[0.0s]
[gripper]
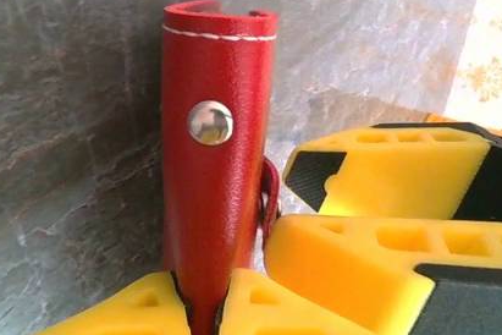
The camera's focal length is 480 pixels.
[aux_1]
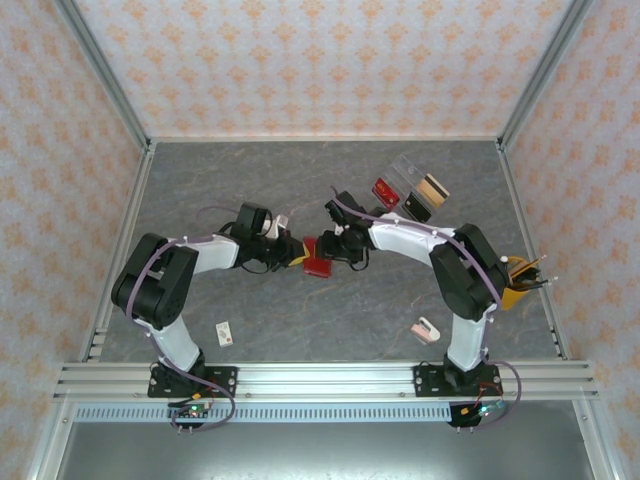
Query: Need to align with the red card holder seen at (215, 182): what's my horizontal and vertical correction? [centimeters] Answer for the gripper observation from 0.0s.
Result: Right by 0.2 cm / up by 3.2 cm
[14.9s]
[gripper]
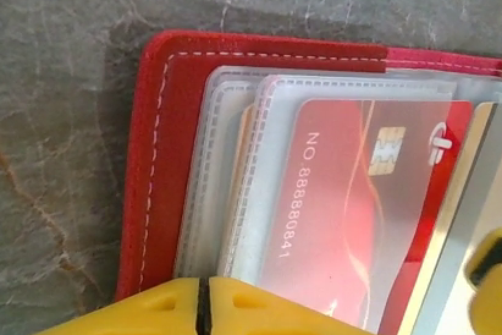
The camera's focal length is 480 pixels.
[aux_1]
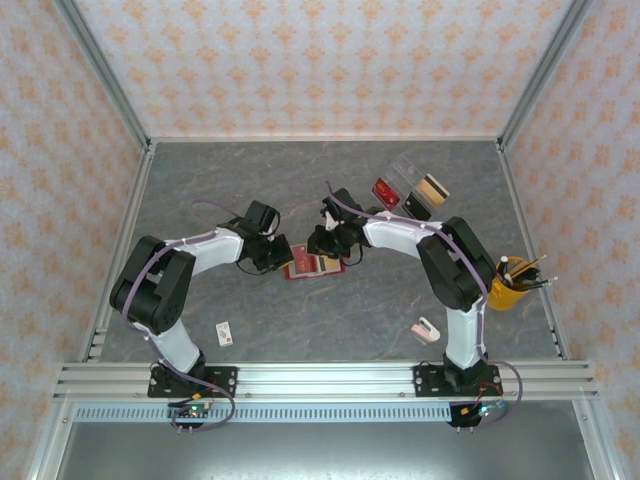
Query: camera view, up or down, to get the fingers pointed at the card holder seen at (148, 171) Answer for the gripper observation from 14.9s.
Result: Up
